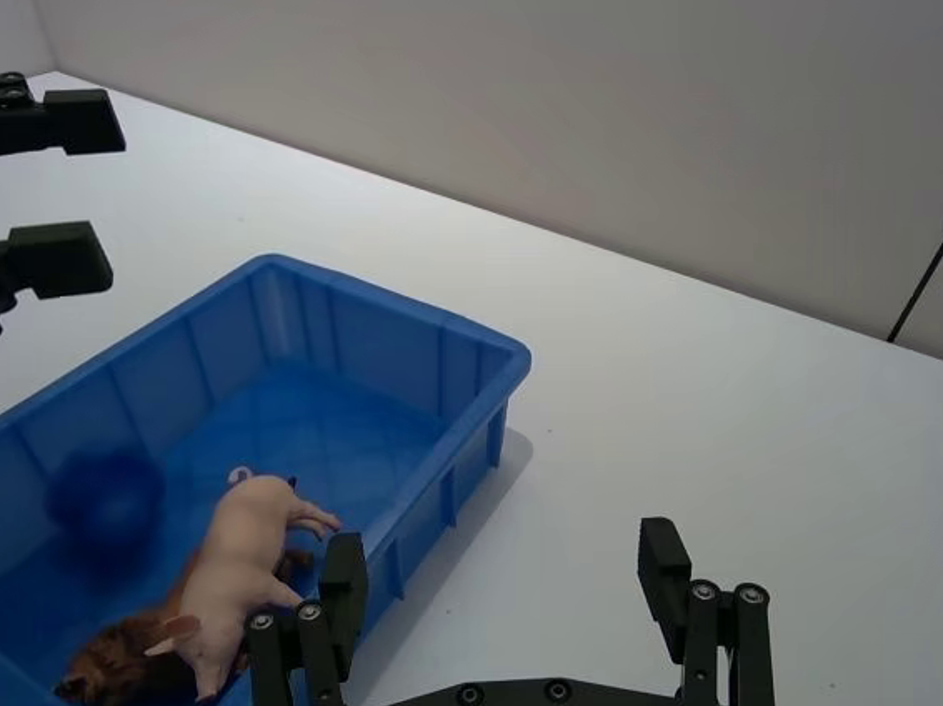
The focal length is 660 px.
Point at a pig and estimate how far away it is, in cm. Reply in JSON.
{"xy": [232, 580], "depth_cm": 25.1}
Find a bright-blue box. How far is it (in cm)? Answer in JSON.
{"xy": [304, 372], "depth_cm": 41.3}
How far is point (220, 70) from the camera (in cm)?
67.4
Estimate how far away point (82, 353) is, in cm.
42.0
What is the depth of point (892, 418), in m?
0.42
